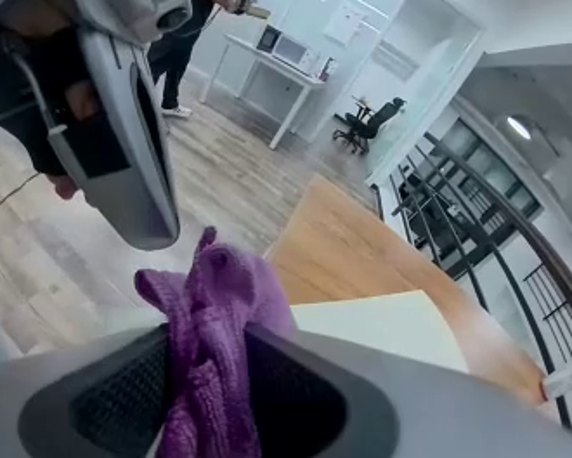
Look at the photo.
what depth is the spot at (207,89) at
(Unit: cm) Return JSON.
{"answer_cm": 241.6}

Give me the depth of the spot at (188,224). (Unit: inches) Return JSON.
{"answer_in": 51.8}

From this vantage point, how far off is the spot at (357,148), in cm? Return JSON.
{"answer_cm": 439.8}

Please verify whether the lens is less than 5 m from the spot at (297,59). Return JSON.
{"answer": true}

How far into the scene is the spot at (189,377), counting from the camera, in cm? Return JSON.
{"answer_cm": 8.5}

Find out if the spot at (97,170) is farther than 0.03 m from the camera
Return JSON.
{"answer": true}

